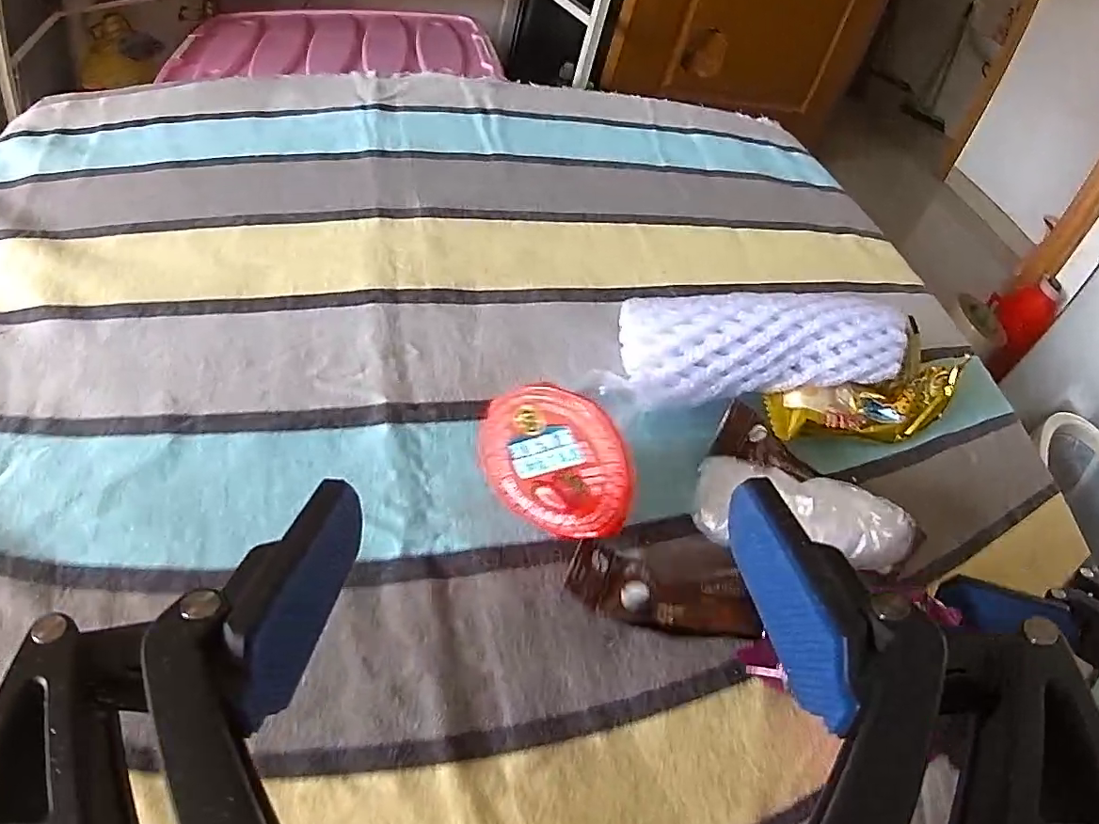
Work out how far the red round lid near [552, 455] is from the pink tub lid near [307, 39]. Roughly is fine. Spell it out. ninety-two centimetres
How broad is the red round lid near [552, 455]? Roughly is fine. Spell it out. five centimetres
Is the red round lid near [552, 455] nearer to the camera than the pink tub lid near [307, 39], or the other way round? the red round lid
